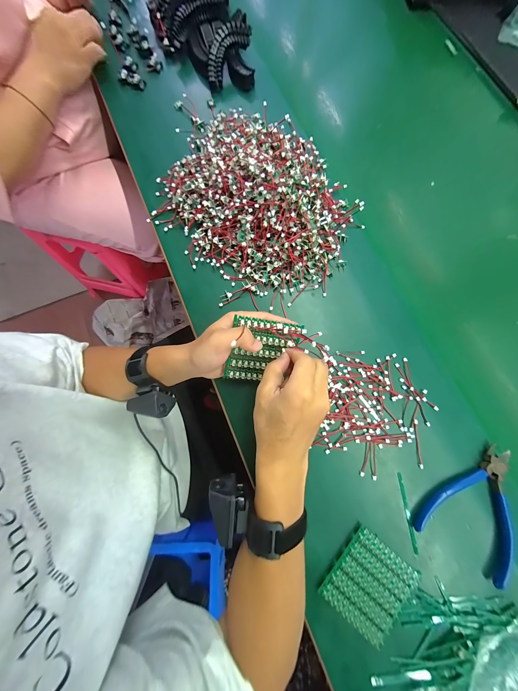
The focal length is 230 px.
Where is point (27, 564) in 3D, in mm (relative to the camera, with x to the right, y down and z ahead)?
(-194, 183, 191)

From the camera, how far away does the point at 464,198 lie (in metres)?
0.488

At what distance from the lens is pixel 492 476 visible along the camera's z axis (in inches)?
10.94

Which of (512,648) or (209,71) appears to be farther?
(209,71)

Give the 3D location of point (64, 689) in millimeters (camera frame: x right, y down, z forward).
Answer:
(-145, 257, 171)

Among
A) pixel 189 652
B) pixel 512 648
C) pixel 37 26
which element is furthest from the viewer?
pixel 37 26

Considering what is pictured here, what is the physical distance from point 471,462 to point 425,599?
16.5 cm

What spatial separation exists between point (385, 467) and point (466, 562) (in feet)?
0.447

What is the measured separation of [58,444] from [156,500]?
0.144 metres

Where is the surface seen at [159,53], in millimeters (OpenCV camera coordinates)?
(-183, -540, 422)

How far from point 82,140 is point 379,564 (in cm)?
87.3

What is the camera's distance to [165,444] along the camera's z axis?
42.2cm

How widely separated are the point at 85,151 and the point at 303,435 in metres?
0.707

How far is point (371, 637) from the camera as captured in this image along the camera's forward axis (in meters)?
0.249

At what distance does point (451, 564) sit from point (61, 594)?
0.410 m

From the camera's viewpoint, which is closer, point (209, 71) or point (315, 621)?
point (315, 621)

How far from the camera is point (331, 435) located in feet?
0.966

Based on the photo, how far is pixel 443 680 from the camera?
245mm

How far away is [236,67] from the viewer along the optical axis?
394 mm

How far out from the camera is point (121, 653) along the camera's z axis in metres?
0.209

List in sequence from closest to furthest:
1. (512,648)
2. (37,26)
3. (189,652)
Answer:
(189,652)
(512,648)
(37,26)

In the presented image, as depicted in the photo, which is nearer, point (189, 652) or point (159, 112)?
point (189, 652)

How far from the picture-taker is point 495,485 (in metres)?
0.277
